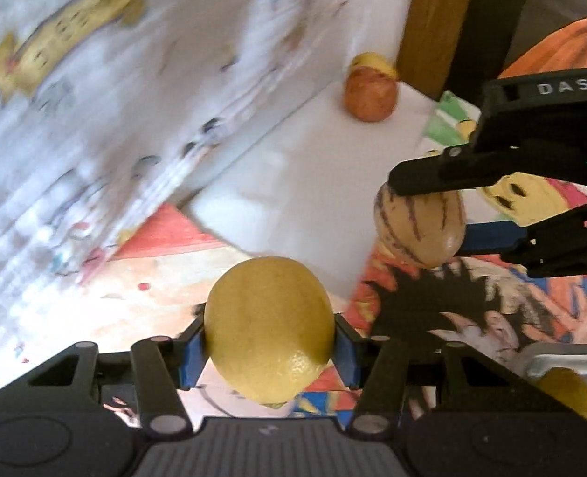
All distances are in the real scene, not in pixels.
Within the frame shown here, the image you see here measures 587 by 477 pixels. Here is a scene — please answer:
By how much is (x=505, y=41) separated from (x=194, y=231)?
0.630m

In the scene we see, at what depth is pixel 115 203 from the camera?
131 mm

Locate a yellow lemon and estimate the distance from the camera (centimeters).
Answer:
(269, 327), 11.5 centimeters

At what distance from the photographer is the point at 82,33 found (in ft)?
0.233

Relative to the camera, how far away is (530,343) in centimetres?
20.8

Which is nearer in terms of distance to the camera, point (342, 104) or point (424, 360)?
point (424, 360)

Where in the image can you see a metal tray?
(584,369)

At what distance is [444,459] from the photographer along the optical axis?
47 millimetres

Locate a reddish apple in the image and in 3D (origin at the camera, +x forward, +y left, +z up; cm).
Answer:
(370,96), at (32.7, -8.1, 14.5)

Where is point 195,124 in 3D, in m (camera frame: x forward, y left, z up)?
(0.167, 0.050, 0.059)

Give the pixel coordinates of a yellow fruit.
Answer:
(374,63)

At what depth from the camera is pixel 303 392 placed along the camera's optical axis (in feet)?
0.574

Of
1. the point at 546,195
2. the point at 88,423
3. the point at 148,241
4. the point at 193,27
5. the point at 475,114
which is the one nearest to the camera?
the point at 88,423

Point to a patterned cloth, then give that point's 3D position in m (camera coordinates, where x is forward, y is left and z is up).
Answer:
[57,103], at (0.076, 0.066, 0.039)

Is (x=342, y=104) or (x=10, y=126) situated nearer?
(x=10, y=126)

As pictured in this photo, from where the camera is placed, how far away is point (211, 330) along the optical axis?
0.397 ft

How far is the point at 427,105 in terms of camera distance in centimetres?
40.7

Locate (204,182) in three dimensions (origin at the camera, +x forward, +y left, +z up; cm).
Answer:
(25.1, 6.6, 4.2)

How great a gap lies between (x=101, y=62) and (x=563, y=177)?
160 mm

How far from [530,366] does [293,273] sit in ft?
0.647

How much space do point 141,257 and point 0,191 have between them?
135mm

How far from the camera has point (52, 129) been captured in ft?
0.259
